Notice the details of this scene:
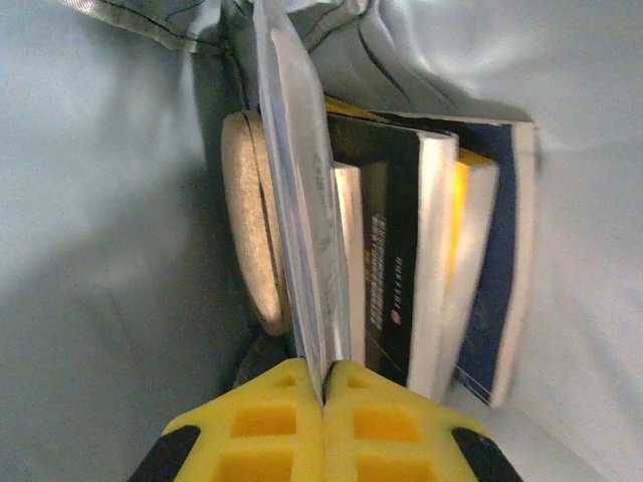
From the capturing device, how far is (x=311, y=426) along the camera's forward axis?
64 mm

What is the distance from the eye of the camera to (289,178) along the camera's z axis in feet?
0.285

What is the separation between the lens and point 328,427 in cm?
6.3

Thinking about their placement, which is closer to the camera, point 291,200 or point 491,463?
point 491,463

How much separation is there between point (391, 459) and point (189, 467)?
0.094ft

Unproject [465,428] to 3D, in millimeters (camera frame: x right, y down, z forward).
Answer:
(24, 30, 63)

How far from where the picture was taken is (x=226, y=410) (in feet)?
0.225

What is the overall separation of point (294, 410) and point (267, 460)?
0.012 m

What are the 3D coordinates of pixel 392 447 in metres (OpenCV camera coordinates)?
(0.011, 0.031, 0.058)

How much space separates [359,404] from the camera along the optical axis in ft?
0.233

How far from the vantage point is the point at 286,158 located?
8.7 cm

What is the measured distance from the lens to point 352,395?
0.241 feet

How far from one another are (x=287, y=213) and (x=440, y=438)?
0.052 meters

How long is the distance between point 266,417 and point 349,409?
0.050 feet

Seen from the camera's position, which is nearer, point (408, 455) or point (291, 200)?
point (408, 455)

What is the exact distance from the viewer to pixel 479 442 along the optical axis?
5.9cm
